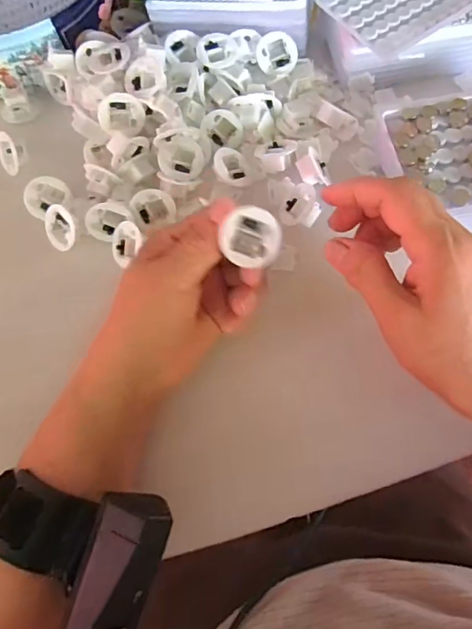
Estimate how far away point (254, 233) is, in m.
0.27
